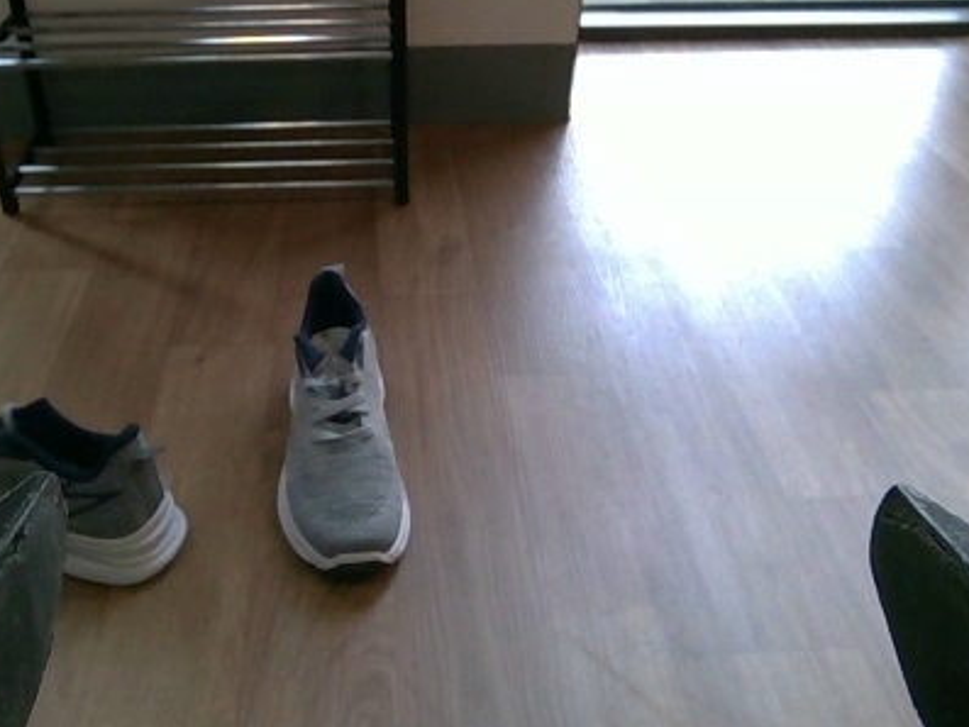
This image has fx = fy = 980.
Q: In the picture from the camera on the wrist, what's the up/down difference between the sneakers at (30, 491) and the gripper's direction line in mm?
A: up by 6
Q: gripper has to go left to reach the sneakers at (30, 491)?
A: Yes
